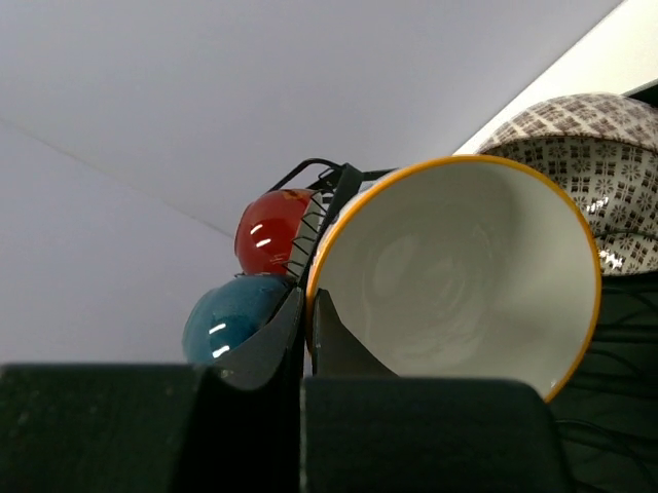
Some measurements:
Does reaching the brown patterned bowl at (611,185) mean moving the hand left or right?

Right.

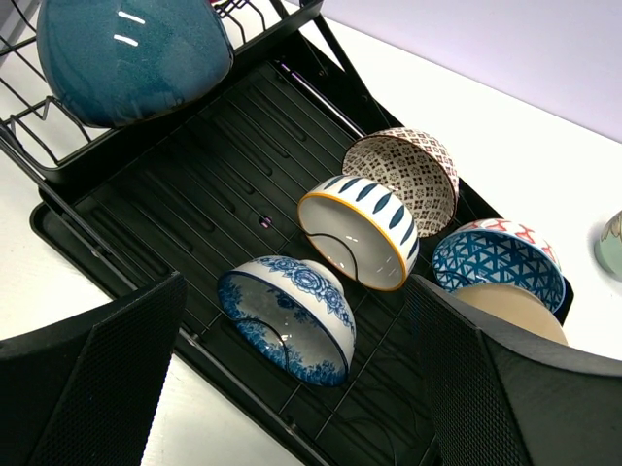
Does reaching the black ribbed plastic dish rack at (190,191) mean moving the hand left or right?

Left.

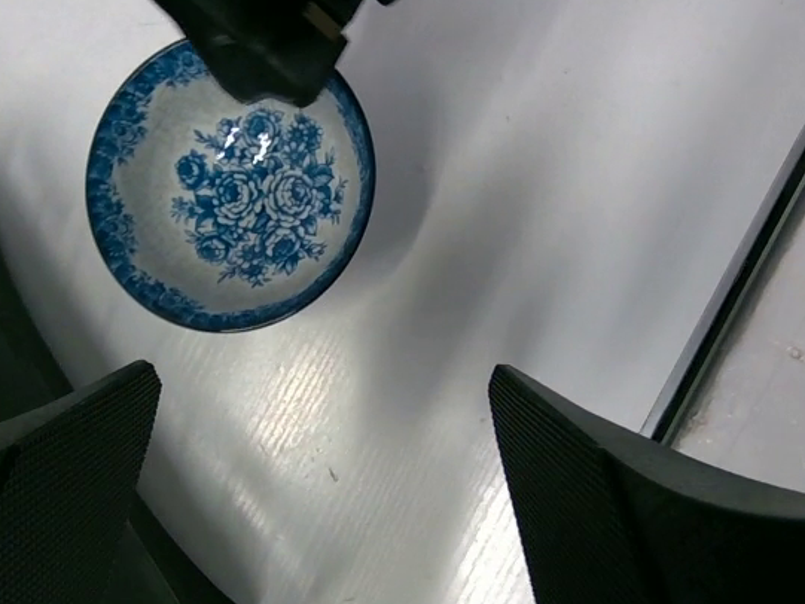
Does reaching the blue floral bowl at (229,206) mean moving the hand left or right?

Left.

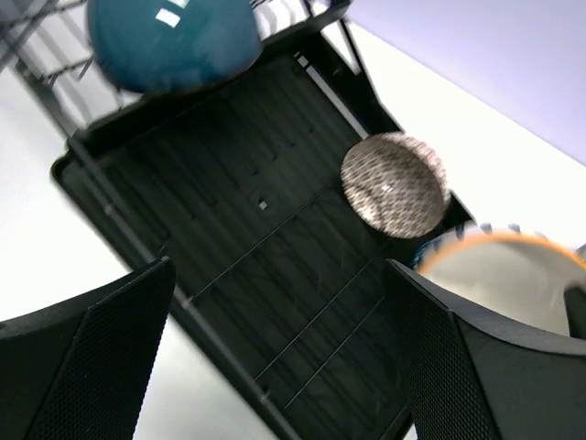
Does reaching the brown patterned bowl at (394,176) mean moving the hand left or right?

Right.

